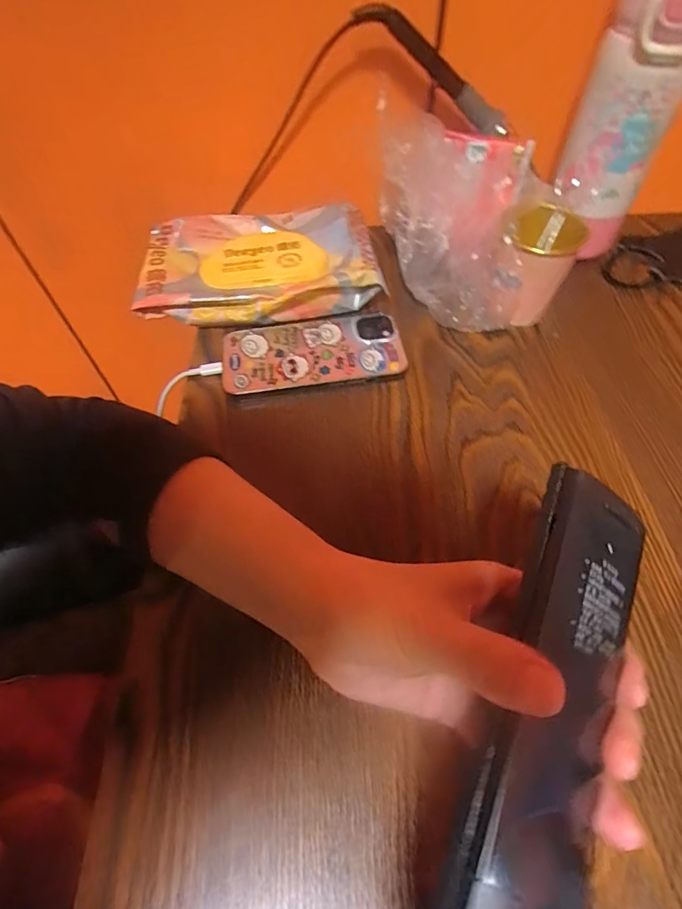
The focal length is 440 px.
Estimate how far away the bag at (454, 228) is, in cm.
36.8
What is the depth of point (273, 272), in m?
0.39
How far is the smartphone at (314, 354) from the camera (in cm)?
37.3
